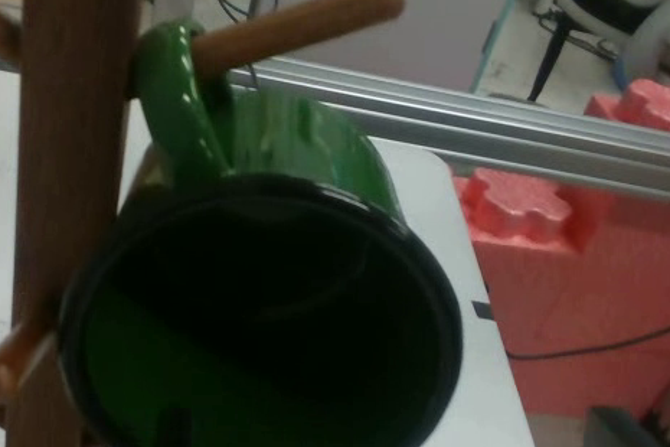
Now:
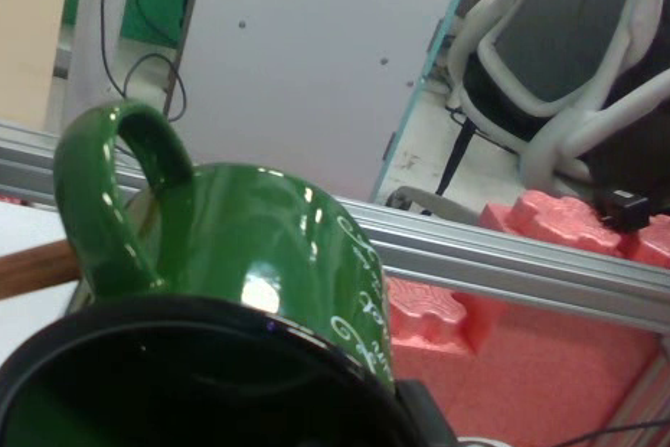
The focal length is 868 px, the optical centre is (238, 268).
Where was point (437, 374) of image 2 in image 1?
[540, 275]
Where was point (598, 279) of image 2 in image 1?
out of view
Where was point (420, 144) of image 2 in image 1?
[507, 53]
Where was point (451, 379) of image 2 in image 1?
[555, 280]
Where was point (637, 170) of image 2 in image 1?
out of view
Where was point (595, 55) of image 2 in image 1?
out of view
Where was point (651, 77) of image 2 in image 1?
out of view
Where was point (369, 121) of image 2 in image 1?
[468, 12]
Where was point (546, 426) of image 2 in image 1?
[655, 326]
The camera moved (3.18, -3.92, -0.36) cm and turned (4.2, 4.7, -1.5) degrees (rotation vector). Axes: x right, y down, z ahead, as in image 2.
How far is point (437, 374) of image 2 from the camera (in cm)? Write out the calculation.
Same point in image 1: (540, 275)
Lens distortion: small
Without the rotation = (540, 275) rotated by (-4.2, -4.7, 1.5) degrees = (462, 345)
Disparity in y = 345 - 374 = -29 px
Pixels from centre = 345 - 268 = 77 px
Depth = (focal length × move down - pixels from centre × move ahead) / disparity = (868 × (-3.92) - 77 × (-0.36)) / (-29) = (-3402.56 - (-27.72)) / (-29) = -3374.84 / (-29) = 116.4 cm
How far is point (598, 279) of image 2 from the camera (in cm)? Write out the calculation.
Same point in image 1: out of view, so can't triangulate
Depth ≈ 104.4 cm
